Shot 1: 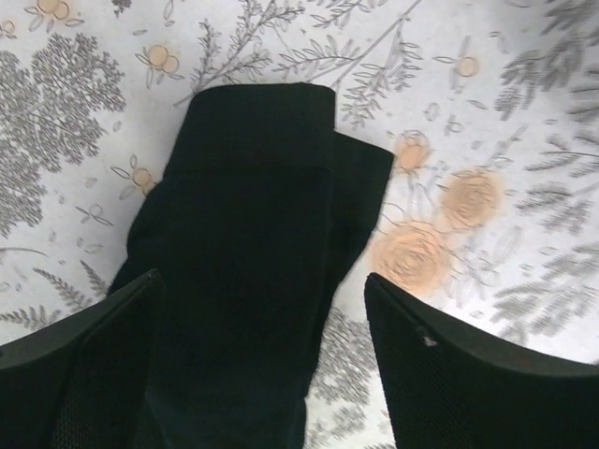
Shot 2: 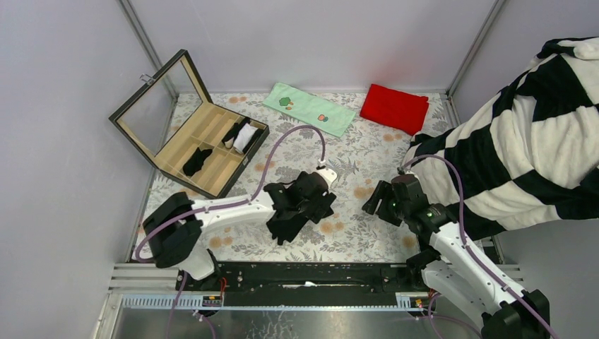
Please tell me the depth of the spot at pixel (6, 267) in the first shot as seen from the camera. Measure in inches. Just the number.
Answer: 8.3
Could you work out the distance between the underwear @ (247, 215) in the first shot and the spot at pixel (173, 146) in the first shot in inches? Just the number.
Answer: 2.5
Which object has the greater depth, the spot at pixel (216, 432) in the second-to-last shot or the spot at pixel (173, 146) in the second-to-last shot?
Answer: spot at pixel (173, 146) in the second-to-last shot
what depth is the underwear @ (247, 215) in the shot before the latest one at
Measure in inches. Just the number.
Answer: 6.8
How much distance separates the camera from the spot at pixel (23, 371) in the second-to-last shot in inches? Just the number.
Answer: 2.4
